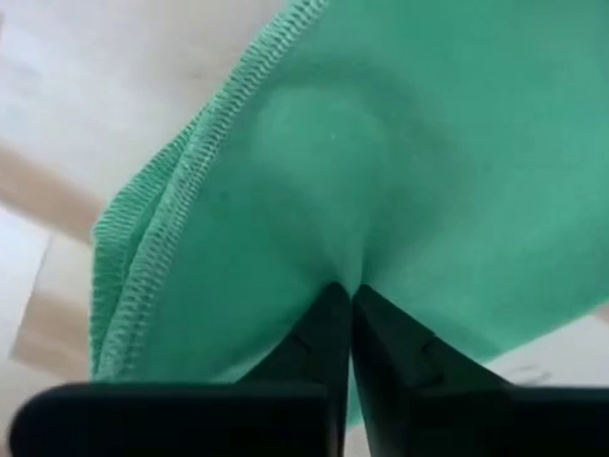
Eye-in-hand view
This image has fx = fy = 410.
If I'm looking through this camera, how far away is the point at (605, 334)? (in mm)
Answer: The distance from the camera to the point at (605, 334) is 109mm.
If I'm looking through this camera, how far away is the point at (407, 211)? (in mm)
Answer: The distance from the camera to the point at (407, 211) is 103mm.
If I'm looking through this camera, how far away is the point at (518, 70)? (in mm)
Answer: The distance from the camera to the point at (518, 70) is 93mm.
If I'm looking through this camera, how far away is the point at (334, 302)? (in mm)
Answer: The distance from the camera to the point at (334, 302) is 90mm.
